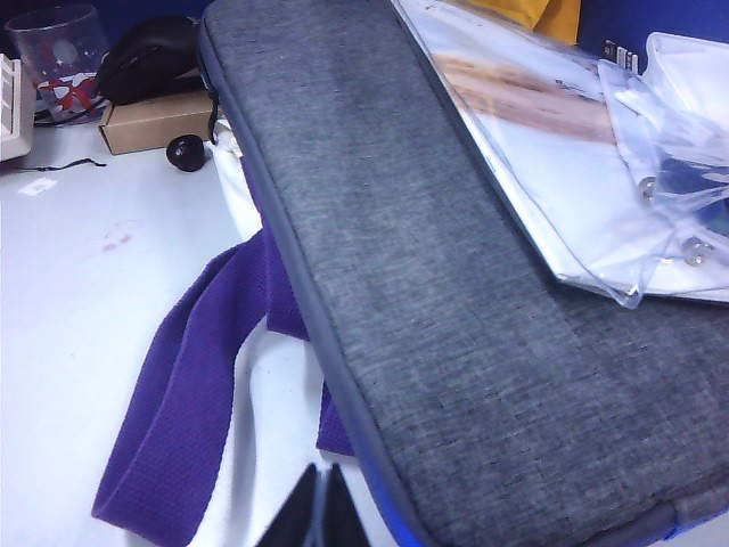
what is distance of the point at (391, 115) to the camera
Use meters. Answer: Estimated at 0.269 meters.
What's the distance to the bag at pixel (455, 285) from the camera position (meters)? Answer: Close to 0.183 meters.
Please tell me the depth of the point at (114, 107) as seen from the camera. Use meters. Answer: 0.471 meters, roughly.
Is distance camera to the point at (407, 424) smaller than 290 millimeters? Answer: yes
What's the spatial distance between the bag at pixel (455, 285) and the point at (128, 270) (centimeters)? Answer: That's roughly 23.8 centimeters.
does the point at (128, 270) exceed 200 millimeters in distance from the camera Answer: yes
